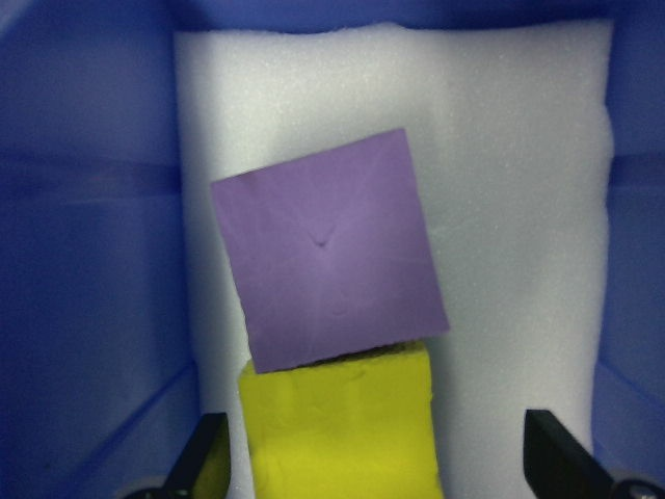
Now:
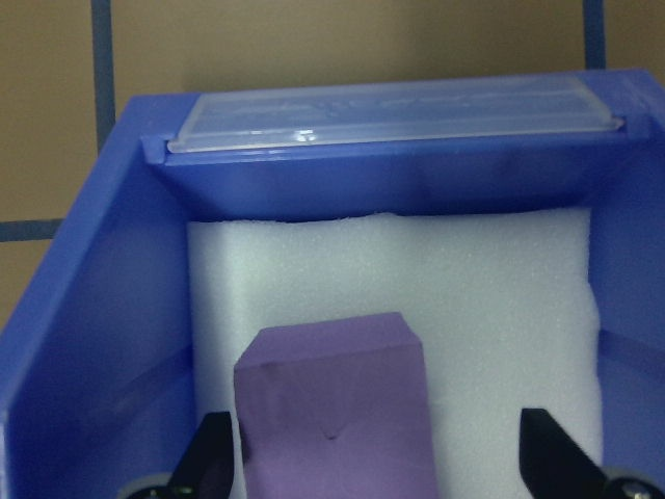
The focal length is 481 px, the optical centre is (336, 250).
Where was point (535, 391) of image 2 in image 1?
[538, 223]
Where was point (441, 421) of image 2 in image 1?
[436, 251]
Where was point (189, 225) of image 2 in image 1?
[175, 34]
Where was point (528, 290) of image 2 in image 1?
[538, 112]
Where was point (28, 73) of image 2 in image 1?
out of view
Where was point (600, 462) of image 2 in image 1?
[601, 297]
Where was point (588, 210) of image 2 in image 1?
[610, 22]
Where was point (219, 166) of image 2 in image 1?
out of view
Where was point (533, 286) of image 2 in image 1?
[544, 108]
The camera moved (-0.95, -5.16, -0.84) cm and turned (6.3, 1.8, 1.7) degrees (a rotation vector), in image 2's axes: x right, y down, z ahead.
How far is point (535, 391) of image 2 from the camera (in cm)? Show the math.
Match in image 1: (538, 223)
Lens distortion: small
Without the rotation = (538, 223) rotated by (-6.3, -1.8, -1.7) degrees = (520, 270)
Parallax in y = 270 − 391 = -121 px
Pixels from centre = 270 − 250 = 20 px
Depth = (focal length × move down − pixels from centre × move ahead) / parallax = (481 × (-5.16) − 20 × (-0.84)) / (-121) = (-2481.96 − (-16.8)) / (-121) = -2465.16 / (-121) = 20.4 cm
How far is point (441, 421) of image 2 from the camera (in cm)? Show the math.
Match in image 1: (436, 251)
Lens distortion: small
Without the rotation = (436, 251) rotated by (-6.3, -1.8, -1.7) degrees = (422, 301)
Parallax in y = 301 − 421 = -120 px
Pixels from centre = 301 − 250 = 51 px
Depth = (focal length × move down − pixels from centre × move ahead) / parallax = (481 × (-5.16) − 51 × (-0.84)) / (-120) = (-2481.96 − (-42.84)) / (-120) = -2439.12 / (-120) = 20.3 cm
